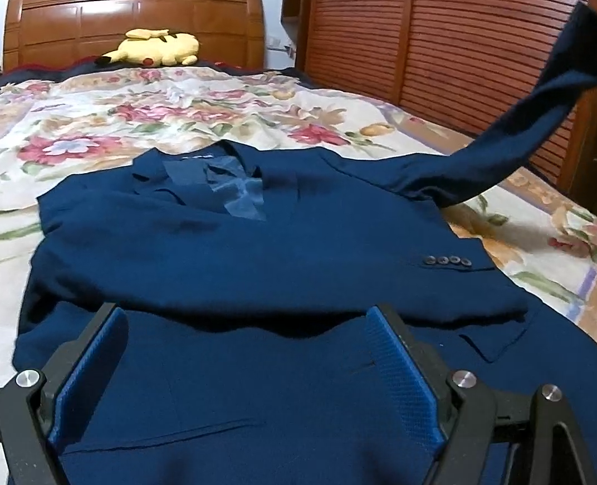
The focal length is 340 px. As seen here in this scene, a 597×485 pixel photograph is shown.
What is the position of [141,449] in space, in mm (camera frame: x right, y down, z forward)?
(-77, 111, 143)

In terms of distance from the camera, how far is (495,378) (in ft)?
0.695

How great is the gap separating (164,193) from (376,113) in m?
0.661

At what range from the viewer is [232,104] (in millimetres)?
929

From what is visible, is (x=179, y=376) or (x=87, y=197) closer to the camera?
(x=179, y=376)

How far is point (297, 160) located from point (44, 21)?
1609 millimetres

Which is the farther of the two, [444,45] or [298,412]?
[444,45]

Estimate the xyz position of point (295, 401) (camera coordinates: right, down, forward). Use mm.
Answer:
(1, 94, 189)

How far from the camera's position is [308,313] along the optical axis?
243mm

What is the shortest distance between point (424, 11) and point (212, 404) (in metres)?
1.210

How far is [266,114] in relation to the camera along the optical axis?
0.844 m

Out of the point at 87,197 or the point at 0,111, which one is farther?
the point at 0,111

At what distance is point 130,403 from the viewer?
166 mm

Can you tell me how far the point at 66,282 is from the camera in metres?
0.208

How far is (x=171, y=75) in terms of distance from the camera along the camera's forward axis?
49.53 inches

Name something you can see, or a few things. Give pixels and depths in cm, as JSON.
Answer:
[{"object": "dark blue suit jacket", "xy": [254, 269], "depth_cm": 28.0}, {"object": "yellow plush toy", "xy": [154, 49], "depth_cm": 127.3}, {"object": "wooden headboard", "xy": [132, 18], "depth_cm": 128.6}]

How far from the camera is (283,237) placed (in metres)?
0.336

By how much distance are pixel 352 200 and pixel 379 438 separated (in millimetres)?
297
